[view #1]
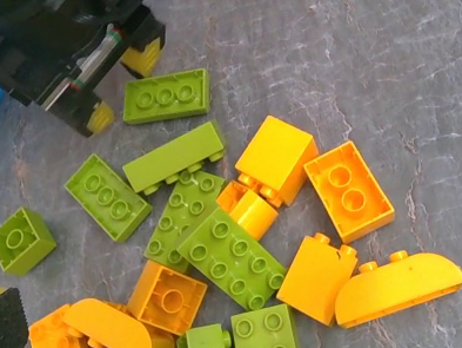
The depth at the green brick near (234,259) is 10.0 inches.
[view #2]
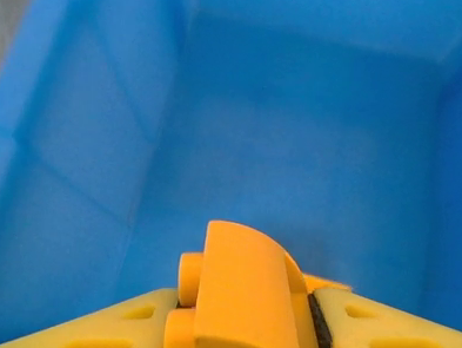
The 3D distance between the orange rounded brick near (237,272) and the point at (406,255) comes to 5.6 inches.
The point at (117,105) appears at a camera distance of 6.0 inches.
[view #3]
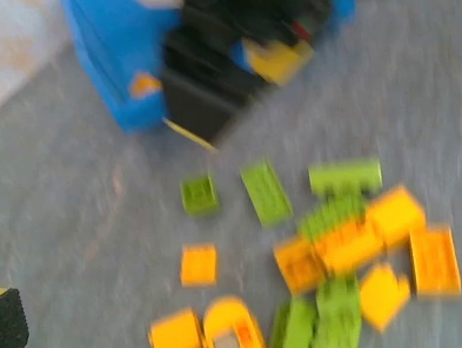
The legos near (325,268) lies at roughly 15.1 inches from the camera.
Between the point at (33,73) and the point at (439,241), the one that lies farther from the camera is the point at (33,73).
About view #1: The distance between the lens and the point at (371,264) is 9.2 inches.
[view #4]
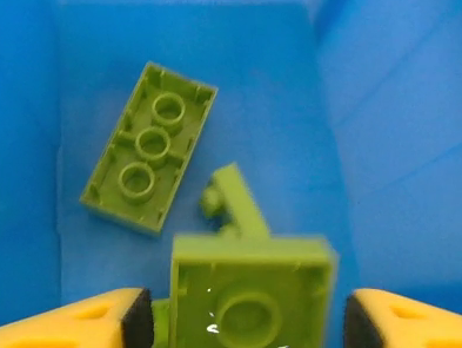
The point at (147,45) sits 8.6 inches from the camera.
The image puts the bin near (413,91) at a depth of 6.1 inches.
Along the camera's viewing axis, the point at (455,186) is 5.5 inches out.
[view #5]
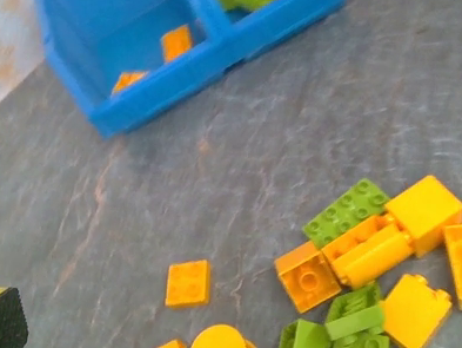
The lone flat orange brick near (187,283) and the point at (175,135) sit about 6.5 inches from each other.
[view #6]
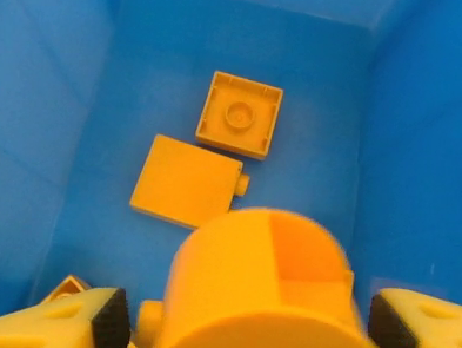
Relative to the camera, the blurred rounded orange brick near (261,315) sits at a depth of 2.6 inches.
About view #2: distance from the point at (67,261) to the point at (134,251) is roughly 2.2 inches
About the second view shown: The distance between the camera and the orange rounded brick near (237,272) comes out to 3.0 inches.
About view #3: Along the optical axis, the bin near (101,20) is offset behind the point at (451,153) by 8.4 inches.
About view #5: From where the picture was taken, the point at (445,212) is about 11.5 inches away.
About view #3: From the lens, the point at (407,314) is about 14.6 inches away.
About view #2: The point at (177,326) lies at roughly 2.8 inches from the camera.
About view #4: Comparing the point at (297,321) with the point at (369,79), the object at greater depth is the point at (369,79).
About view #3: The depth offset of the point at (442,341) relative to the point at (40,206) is -7.2 inches.
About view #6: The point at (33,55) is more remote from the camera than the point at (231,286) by 2.9 inches.
